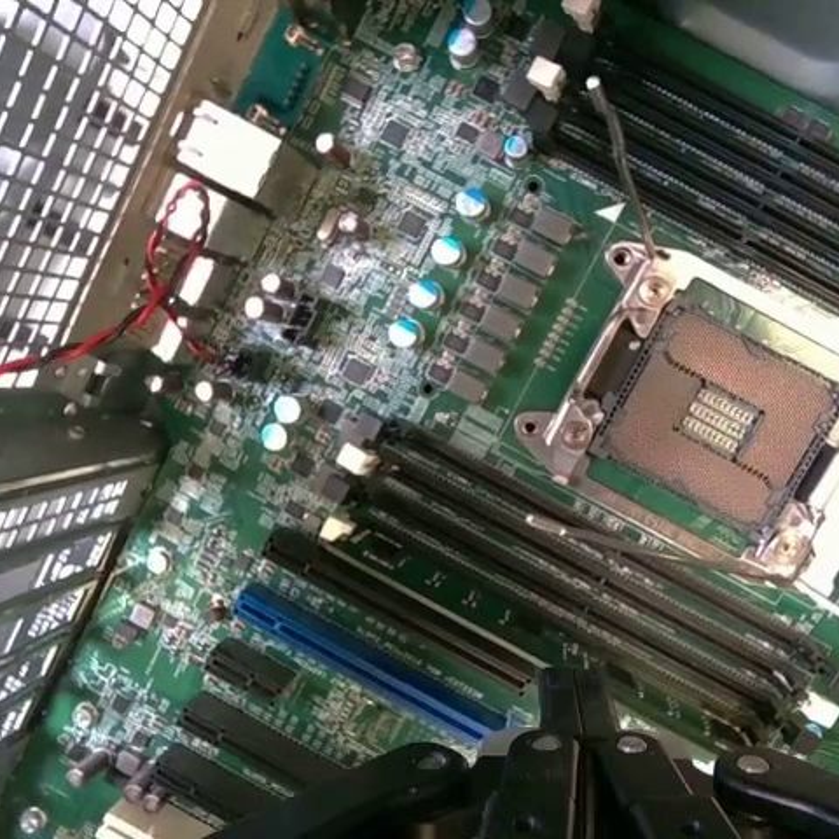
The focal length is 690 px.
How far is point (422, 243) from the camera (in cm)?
20.4
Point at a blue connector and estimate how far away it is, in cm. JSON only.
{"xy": [270, 612], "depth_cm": 20.6}
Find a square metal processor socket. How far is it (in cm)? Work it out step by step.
Position in the image: (717, 418)
Edges: (631, 373), (809, 467)
Size in the image = √((809 - 631)² + (467 - 373)²) = 201 px
Real size ≈ 5.9 cm
Depth = focal length · real size / size in the image = 690 · 5.9 / 201 = 20.3 cm
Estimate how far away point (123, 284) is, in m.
0.186
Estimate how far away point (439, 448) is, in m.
0.202
